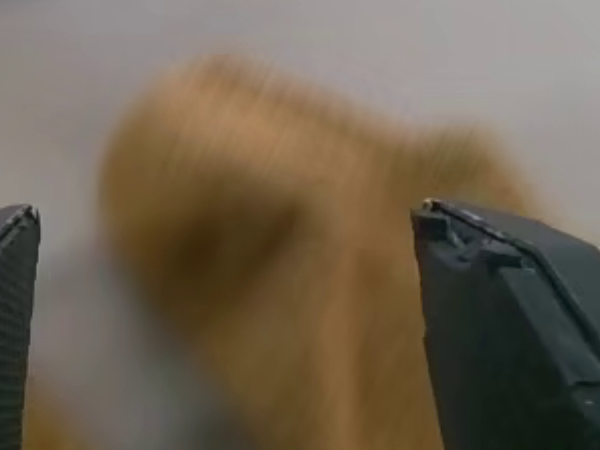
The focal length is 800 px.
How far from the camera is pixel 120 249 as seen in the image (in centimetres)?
13.6

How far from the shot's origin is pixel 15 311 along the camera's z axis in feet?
0.28

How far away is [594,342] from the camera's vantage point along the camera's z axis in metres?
0.07

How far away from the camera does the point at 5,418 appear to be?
8.0 centimetres

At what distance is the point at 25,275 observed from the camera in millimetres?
92

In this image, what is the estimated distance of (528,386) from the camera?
3.02 inches

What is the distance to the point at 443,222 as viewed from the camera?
9.9 cm

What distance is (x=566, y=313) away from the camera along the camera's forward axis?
0.08 metres
